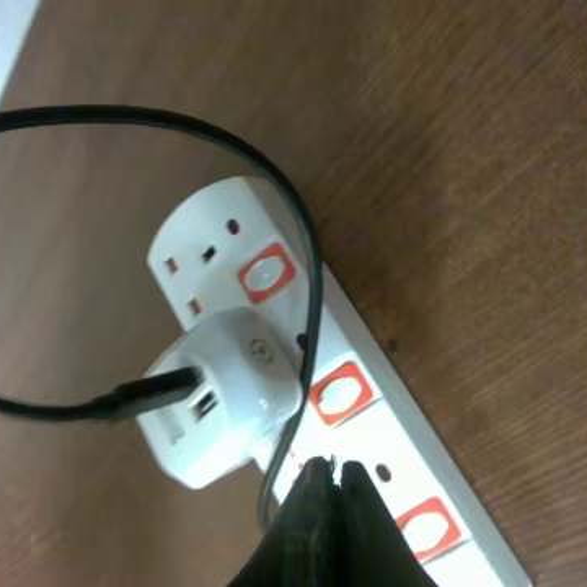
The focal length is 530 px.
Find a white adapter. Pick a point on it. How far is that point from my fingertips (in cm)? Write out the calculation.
Where the fingertips would meet: pixel (338, 486), depth ≈ 9.5 cm
White adapter: pixel (204, 431), depth ≈ 18.0 cm
Forward = object depth − fingertip depth = 18.0 − 9.5 = 8.5 cm
Right of the fingertips ≈ -4.6 cm
Down from the fingertips ≈ 1.3 cm
Straight-line distance = √(forward² + right² + down²) = √(8.5² + (-4.6)² + 1.3²) = 9.8 cm
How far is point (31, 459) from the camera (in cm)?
37.6
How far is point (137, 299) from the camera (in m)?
0.290
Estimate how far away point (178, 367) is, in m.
0.181
